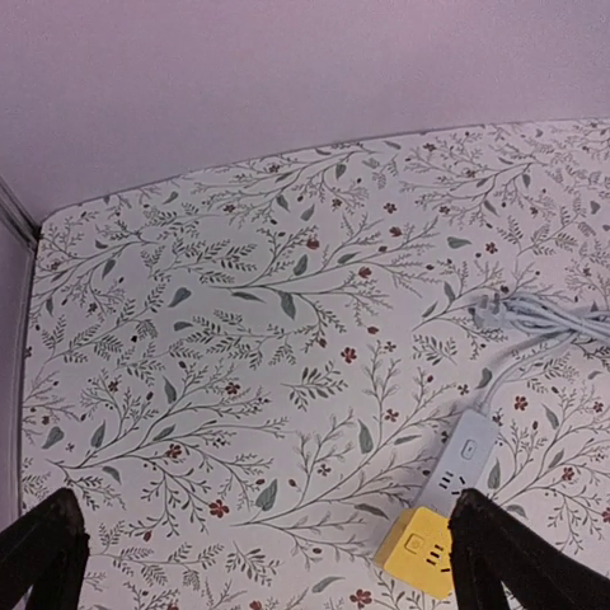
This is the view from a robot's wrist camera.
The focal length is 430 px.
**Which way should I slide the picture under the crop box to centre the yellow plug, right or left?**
left

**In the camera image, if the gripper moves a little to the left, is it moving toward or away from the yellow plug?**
away from

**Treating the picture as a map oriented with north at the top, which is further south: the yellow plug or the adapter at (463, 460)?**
the yellow plug

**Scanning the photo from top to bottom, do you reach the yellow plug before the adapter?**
no

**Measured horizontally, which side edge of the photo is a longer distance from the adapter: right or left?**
left

